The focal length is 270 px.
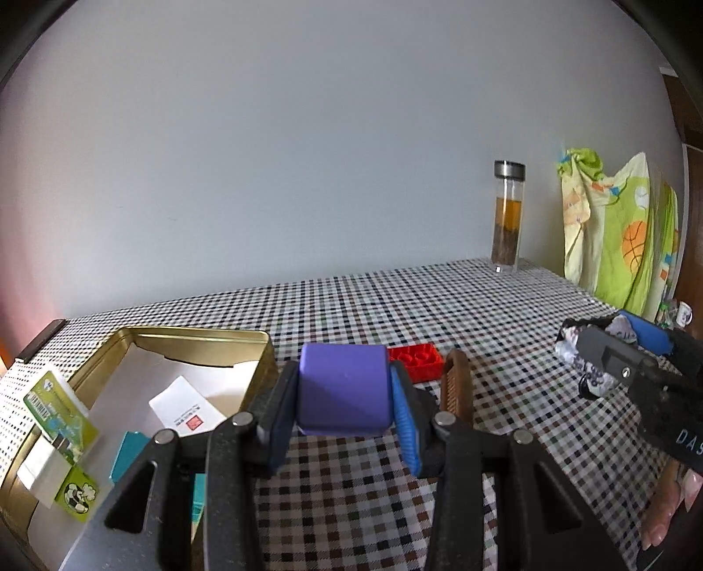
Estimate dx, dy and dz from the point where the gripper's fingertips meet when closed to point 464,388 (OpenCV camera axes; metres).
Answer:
(0.096, 0.036, 0.060)

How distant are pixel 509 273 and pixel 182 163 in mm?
616

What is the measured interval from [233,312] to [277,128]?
290mm

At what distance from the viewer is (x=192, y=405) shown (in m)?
0.163

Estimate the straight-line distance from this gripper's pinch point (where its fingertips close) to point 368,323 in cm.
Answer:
19.5

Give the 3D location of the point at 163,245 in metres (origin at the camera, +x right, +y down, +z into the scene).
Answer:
(-0.315, -0.094, 0.384)

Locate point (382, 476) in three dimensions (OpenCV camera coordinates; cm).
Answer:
(2.5, 11.6, 14.7)

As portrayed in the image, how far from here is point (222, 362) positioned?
0.238 meters

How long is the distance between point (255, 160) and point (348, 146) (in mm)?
148

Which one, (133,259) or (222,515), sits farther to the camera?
(133,259)

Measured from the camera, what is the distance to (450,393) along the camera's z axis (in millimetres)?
196

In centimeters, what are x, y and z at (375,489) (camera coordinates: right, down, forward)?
(2.0, 12.1, 13.9)

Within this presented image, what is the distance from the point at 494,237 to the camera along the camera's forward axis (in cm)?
45.4

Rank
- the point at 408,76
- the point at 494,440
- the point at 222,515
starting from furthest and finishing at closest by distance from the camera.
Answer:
the point at 408,76 → the point at 494,440 → the point at 222,515

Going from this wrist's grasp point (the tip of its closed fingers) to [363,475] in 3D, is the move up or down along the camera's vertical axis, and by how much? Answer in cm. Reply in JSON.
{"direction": "down", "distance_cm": 8.1}

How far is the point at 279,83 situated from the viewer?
1.018 ft

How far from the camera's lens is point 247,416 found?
0.254 feet

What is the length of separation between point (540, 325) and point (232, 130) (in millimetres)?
529

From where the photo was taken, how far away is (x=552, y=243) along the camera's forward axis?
0.540 metres

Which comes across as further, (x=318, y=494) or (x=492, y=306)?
(x=492, y=306)

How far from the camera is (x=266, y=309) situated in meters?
0.367

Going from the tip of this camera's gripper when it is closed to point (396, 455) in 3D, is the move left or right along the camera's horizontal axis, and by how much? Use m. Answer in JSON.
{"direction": "right", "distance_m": 0.037}

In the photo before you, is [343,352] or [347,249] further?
[347,249]

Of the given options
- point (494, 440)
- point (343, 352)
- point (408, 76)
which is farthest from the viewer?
point (408, 76)

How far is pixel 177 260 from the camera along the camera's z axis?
401 mm

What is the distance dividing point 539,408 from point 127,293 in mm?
644

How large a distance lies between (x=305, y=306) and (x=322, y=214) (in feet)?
0.520
